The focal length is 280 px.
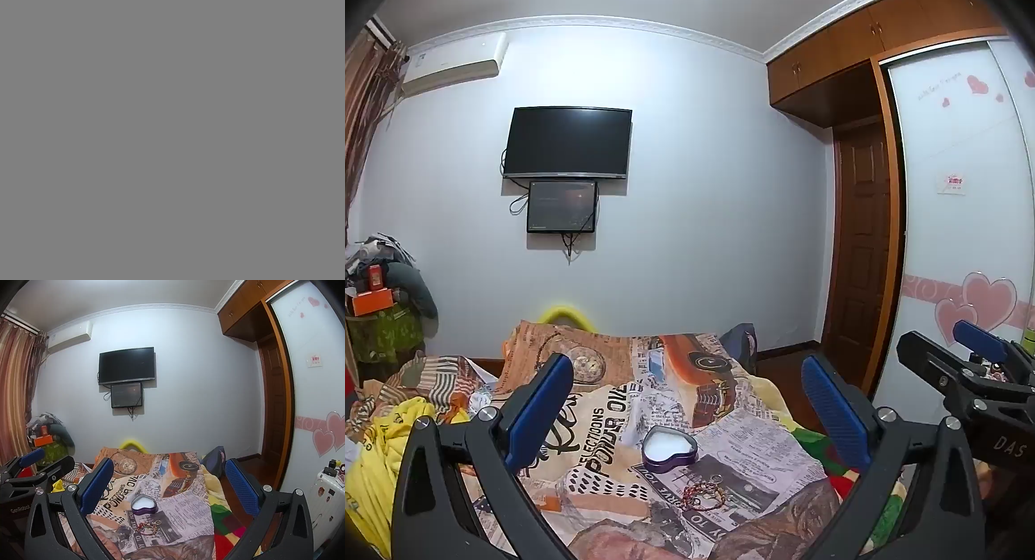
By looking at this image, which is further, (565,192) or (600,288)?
(600,288)

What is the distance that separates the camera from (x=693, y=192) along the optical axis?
167.8cm

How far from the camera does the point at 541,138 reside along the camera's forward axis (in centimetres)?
121.3

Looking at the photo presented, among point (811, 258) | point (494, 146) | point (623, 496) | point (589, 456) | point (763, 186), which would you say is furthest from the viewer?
point (811, 258)

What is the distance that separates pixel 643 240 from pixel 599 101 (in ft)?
3.054

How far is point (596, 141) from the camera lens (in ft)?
4.387

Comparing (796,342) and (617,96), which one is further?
(796,342)

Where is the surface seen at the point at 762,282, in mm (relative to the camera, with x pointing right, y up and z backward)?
(535, -25, -1983)

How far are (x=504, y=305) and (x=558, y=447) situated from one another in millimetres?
1285

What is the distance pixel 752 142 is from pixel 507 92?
5.623 feet

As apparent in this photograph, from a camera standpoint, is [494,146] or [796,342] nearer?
[494,146]

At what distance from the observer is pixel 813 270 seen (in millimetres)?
2178

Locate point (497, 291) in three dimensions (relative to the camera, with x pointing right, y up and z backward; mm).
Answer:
(-1124, -71, -1320)

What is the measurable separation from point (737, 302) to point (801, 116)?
5.365ft

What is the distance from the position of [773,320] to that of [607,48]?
2.349 meters

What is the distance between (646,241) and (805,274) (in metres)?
1.342

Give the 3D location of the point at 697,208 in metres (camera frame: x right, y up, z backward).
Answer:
(0.050, 0.454, -1.703)

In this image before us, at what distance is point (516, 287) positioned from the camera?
1.366 m

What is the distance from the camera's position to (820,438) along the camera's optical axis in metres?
0.453

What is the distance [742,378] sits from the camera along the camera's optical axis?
769mm

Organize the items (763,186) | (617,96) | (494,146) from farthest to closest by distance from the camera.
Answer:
(763,186) → (617,96) → (494,146)

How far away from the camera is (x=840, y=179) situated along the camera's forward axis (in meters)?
1.958

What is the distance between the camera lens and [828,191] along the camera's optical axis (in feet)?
6.898
